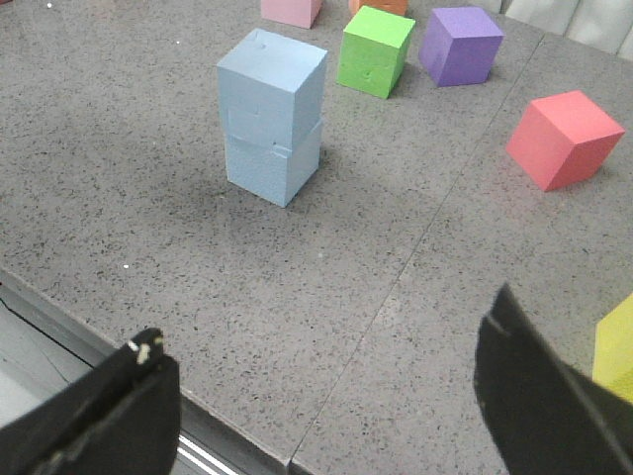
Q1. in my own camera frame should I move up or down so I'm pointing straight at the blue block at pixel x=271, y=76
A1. up

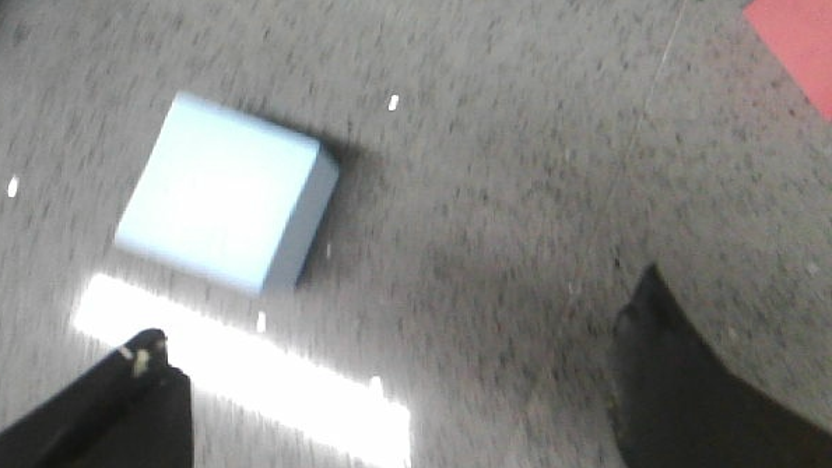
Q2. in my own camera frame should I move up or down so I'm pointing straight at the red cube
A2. up

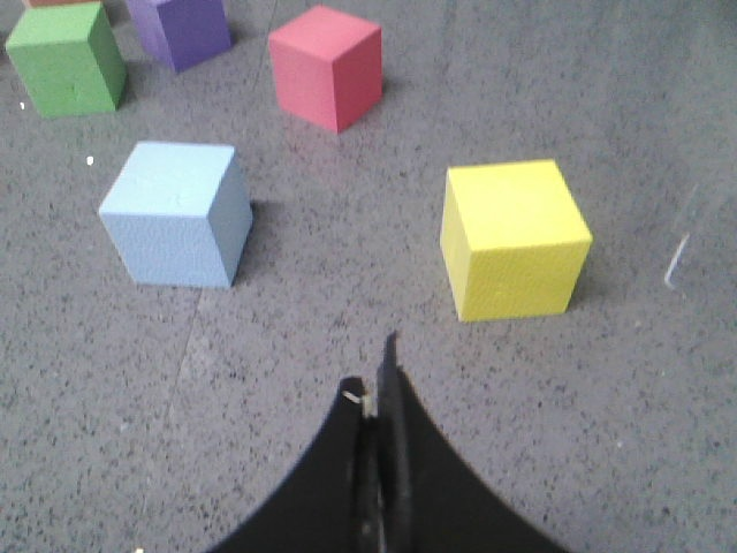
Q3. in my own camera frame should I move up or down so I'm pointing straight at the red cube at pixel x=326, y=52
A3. up

